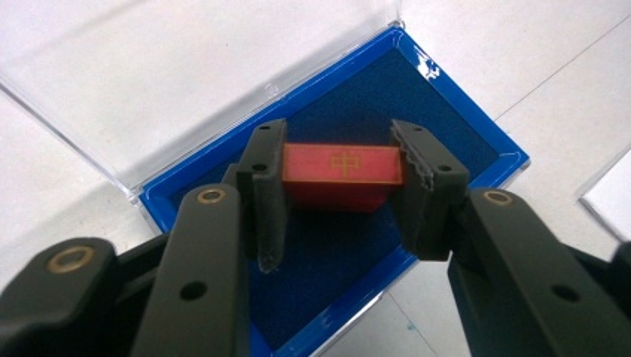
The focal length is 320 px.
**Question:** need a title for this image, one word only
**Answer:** Gripper

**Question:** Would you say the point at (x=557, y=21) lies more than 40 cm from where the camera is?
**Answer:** No

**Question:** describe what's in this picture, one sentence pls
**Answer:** A dark two-fingered gripper holds a red block with a gold character on it above an open blue tray with a dark blue inside and a clear lid, on a pale surface.

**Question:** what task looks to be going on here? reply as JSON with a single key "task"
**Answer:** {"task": "holding a red block over an open blue tray, possibly to press it on the pad like a stamp"}

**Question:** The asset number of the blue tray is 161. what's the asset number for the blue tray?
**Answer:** The blue tray's asset number is 161.

